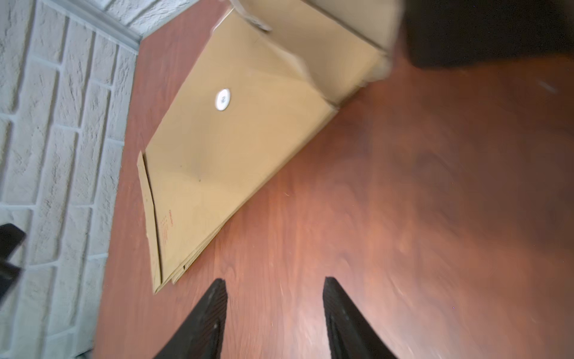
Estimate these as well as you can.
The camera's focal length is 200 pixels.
move to the white button seen at column 224, row 95 in tool frame: left: 3 inches, up: 2 inches, forward: 8 inches
